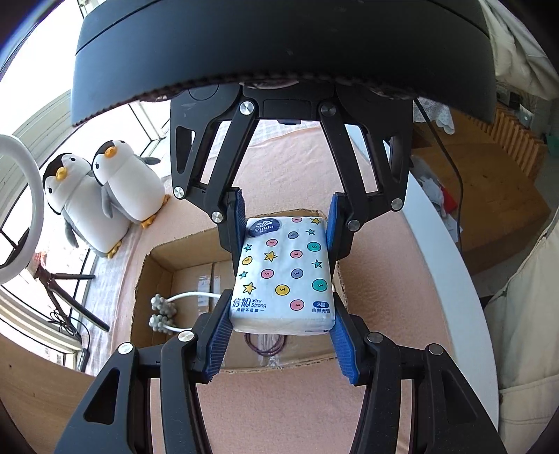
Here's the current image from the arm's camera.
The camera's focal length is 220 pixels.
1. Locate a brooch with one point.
There isn't a brooch in this view.
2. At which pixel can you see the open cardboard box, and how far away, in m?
x=157, y=265, 0.322 metres
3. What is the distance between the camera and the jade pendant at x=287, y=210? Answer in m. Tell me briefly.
There isn't a jade pendant in this view.
